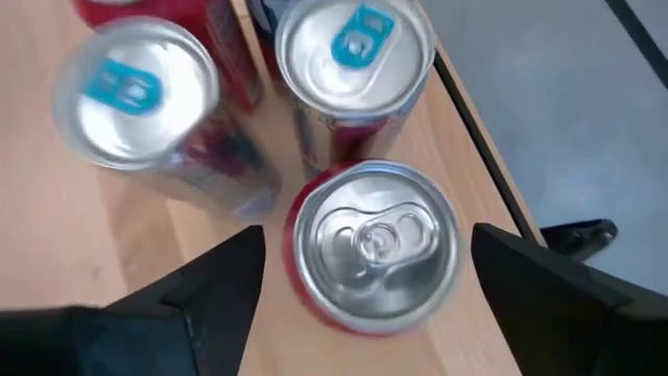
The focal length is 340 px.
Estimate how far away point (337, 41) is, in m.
0.106
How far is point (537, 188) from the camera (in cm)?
115.2
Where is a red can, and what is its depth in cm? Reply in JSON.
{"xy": [207, 16], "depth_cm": 15.0}
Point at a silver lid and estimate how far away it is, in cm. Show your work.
Pixel: (136, 93)
Endpoints: (78, 150), (188, 33)
Apparent span = sqrt((188 - 78)^2 + (150 - 33)^2) = 161 px
Physical span: about 4.9 cm
Depth = focal length * physical span / apparent span = 340 * 4.9 / 161 = 10.3 cm
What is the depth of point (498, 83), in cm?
123.2
